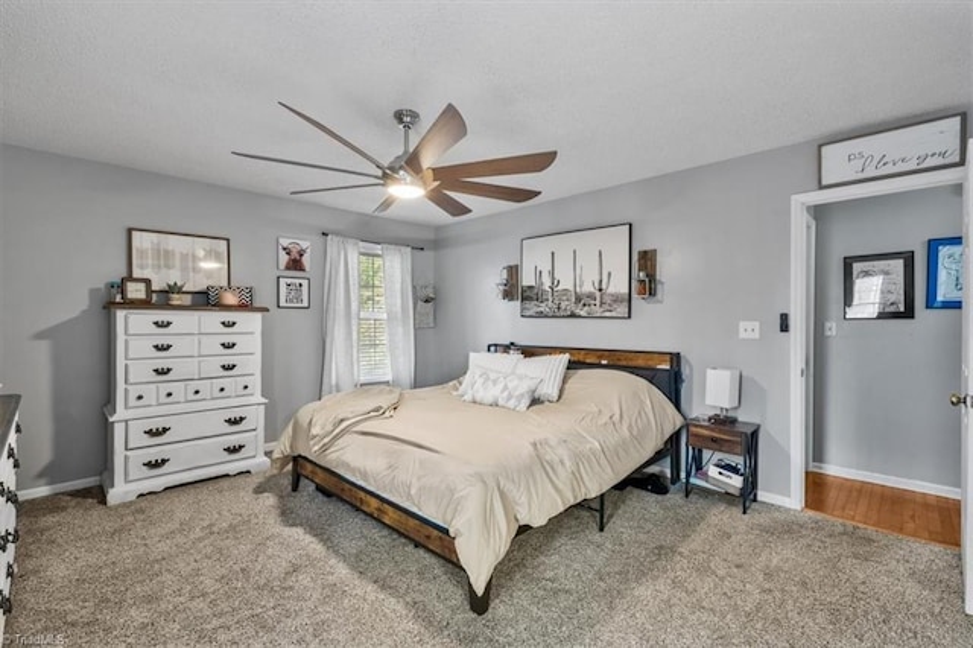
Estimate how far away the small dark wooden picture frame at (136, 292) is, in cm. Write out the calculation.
Opposite edges: (121, 290), (152, 290)
True size ≈ 24.1 cm
Apparent size = 152 - 121 = 31 px
Focal length ≈ 460 px
Depth = focal length * true size / apparent size = 460 * 24.1 / 31 = 357.6 cm
